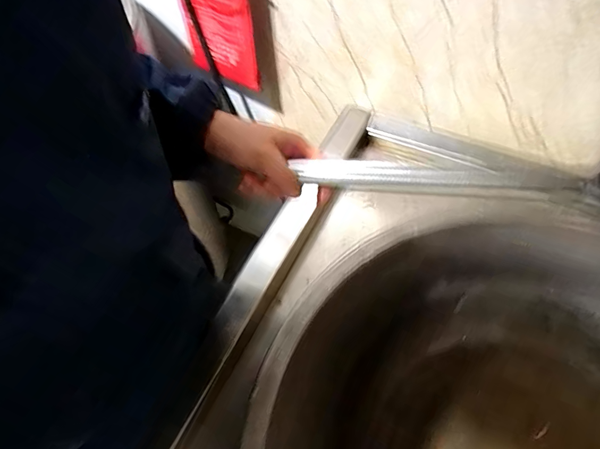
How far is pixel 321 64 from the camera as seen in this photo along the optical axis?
729 mm

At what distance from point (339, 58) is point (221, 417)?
2.054 feet

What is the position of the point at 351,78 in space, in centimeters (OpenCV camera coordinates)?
(9.6, -27.6, 71.9)

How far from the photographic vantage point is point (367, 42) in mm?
648

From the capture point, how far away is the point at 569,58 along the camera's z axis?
0.521 m

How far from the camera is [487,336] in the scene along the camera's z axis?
652 mm

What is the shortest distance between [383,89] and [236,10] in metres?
0.301

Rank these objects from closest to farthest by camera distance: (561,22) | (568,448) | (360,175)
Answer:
(360,175), (561,22), (568,448)

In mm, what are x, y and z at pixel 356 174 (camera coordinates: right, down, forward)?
(52, -45, 345)

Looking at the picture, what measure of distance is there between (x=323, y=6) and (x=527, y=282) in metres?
0.574

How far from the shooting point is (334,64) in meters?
0.715

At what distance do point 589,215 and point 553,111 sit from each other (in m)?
0.164

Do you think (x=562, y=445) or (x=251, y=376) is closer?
(x=251, y=376)

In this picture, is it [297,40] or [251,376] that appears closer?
[251,376]

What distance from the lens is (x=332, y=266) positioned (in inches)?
22.18

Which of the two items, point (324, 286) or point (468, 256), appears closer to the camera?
point (324, 286)

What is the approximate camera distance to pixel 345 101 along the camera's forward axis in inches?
29.92

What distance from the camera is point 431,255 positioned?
0.619m

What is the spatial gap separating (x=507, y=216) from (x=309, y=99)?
1.473 feet

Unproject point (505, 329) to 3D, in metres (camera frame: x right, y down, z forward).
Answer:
(0.349, 0.179, 0.649)

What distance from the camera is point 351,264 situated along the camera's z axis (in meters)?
0.578

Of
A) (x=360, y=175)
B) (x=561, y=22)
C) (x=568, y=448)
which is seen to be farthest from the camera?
(x=568, y=448)

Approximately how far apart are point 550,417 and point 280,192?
615mm
